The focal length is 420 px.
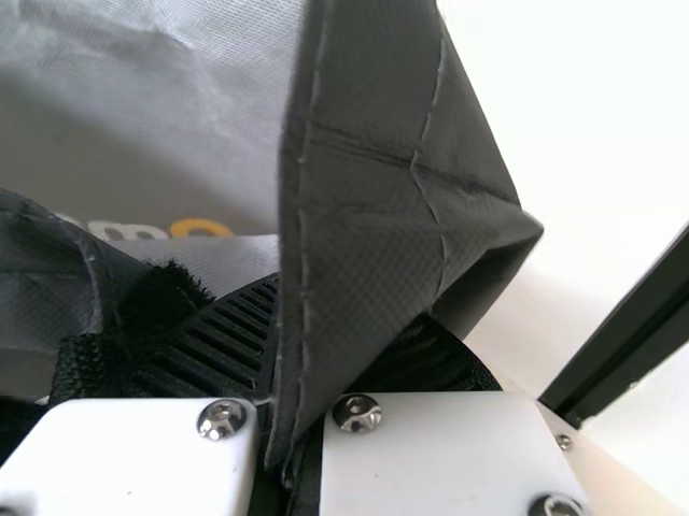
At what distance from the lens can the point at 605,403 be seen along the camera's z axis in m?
0.330

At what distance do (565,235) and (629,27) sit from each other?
0.413 feet

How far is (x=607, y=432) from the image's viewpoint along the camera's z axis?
34.4 cm

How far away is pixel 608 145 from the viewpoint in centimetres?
23.4

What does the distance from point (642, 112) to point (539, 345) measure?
0.201 meters

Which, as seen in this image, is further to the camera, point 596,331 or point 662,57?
point 596,331

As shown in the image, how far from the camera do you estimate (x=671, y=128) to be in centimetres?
20.9

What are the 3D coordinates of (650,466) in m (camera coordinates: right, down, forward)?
(0.241, 0.165, 0.330)

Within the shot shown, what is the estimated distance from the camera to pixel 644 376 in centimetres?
29.3

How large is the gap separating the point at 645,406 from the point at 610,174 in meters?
0.182

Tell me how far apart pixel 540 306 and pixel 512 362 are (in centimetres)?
8.1

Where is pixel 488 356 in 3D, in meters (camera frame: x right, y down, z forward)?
(0.137, 0.095, 0.405)

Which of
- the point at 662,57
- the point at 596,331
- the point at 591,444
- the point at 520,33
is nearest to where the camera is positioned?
the point at 662,57

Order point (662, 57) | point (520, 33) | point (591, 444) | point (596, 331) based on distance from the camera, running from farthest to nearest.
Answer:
point (591, 444) → point (596, 331) → point (520, 33) → point (662, 57)

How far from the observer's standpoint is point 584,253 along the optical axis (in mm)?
278

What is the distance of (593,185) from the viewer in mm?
251

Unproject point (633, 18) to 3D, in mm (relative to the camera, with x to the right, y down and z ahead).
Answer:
(136, -113, 198)

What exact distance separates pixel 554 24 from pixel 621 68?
0.042 meters

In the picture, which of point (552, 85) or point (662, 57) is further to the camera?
point (552, 85)

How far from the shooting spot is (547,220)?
28.6 centimetres

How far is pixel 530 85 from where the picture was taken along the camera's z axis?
9.77 inches

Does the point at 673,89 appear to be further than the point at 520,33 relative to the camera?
No

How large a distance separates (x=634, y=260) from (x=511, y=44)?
0.150 meters
